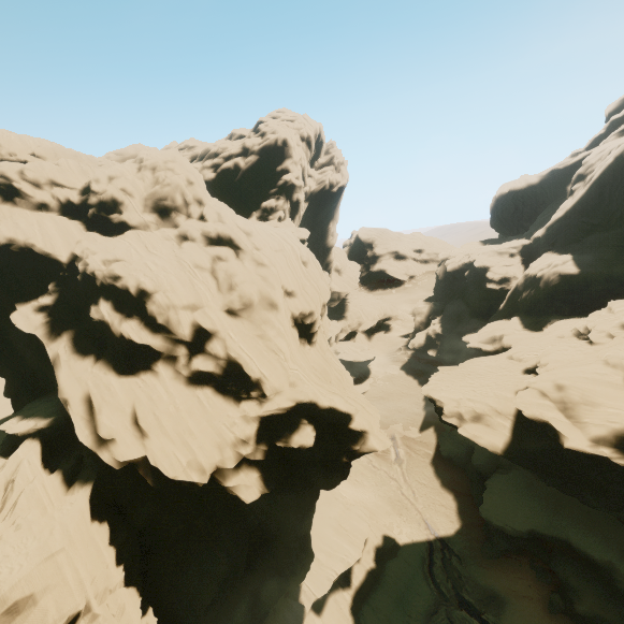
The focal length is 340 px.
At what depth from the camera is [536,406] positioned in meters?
27.2

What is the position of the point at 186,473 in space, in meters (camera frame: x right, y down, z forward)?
(-8.06, 10.35, 22.82)

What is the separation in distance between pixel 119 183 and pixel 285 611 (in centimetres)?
4318

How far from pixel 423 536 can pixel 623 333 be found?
29.6 meters

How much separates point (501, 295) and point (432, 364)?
16.9 metres

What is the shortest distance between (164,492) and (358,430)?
14225mm

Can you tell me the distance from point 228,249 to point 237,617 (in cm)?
2823

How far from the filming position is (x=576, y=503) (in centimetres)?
3291

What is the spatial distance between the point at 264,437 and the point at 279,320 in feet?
31.2

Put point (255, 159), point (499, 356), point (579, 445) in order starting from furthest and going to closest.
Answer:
1. point (255, 159)
2. point (499, 356)
3. point (579, 445)

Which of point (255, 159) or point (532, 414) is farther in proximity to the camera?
point (255, 159)

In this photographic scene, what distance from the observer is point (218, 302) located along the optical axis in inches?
1173

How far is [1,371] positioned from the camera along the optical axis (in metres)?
33.0

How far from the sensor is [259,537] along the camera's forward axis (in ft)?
85.5

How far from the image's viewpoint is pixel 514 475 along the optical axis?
37392 millimetres

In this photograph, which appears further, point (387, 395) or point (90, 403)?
point (387, 395)

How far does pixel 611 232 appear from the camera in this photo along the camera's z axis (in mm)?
45902

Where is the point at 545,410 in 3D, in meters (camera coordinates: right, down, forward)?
(18.40, 7.76, 26.68)

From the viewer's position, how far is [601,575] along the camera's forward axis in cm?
2743

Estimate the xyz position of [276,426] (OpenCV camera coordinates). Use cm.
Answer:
(-257, 843, 2573)

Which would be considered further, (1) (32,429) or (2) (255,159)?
(2) (255,159)

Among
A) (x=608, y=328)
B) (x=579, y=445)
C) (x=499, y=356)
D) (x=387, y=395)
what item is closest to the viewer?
(x=579, y=445)

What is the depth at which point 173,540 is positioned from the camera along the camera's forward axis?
933 inches
